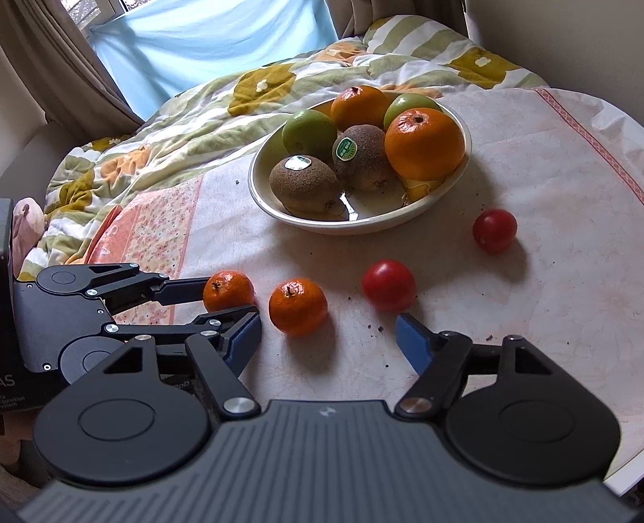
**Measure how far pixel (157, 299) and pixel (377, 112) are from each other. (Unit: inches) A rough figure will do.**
Approximately 10in

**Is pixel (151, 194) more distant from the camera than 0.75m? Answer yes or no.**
No

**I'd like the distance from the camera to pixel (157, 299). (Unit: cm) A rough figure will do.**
Approximately 18cm

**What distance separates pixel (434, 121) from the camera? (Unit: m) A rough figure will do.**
Approximately 0.18m

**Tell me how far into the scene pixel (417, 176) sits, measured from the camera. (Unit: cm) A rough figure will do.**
Approximately 20cm

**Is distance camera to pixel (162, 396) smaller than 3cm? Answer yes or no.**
No

